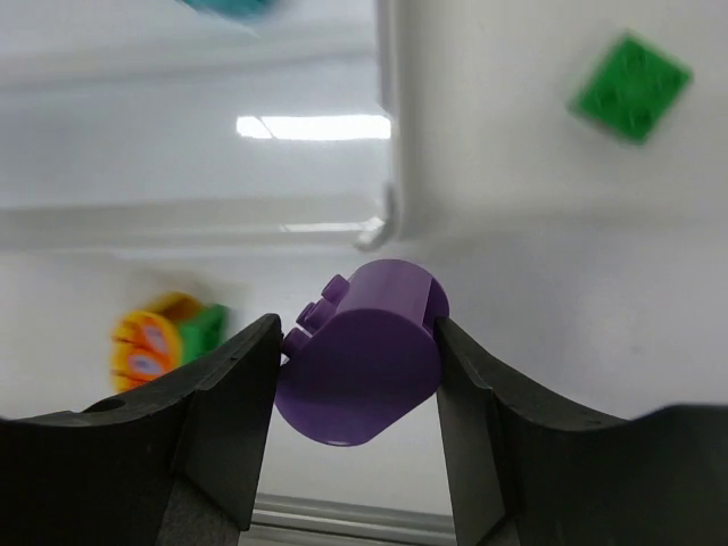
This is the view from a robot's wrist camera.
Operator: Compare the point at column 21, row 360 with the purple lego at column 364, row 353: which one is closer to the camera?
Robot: the purple lego at column 364, row 353
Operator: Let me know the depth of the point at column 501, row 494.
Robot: 7.0cm
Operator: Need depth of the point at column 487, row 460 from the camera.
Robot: 7.8cm
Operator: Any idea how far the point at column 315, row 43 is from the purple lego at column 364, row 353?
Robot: 15.4cm
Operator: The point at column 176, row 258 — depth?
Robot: 25.6cm
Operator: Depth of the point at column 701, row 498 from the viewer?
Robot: 3.2cm
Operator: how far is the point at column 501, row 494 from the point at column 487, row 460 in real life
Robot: 0.8cm
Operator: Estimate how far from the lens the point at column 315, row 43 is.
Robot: 21.0cm
